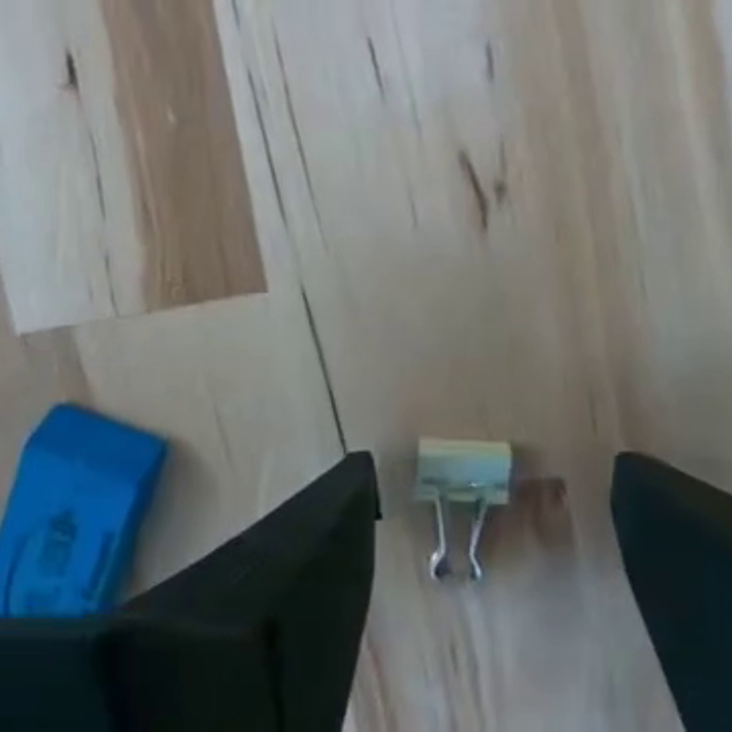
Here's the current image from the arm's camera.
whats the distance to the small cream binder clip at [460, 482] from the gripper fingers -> 0.3 in
